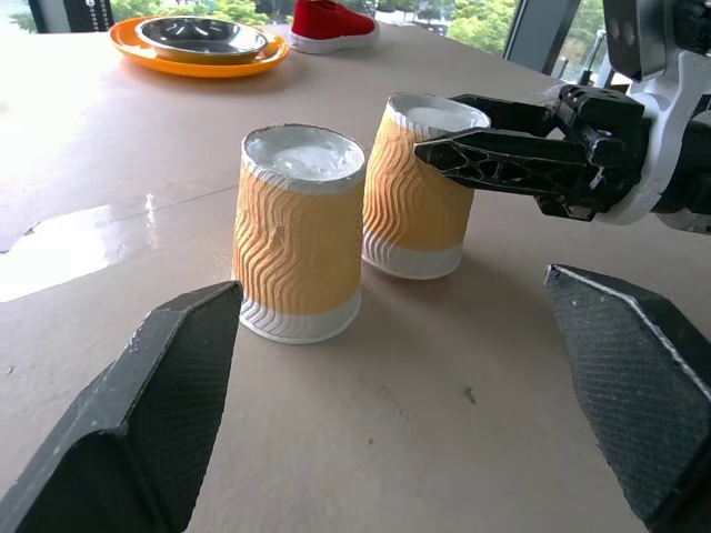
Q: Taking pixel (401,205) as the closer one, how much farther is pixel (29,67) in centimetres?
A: 22.9 cm
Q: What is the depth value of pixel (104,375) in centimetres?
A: 6.5 cm
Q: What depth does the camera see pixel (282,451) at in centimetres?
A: 17.5 cm
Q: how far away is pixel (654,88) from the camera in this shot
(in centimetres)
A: 19.3 cm
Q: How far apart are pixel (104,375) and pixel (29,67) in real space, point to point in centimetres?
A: 55.4 cm
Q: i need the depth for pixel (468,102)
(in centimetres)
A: 25.2 cm
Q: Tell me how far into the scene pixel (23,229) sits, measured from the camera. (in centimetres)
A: 25.8 cm
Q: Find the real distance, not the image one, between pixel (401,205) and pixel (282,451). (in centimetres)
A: 13.2 cm
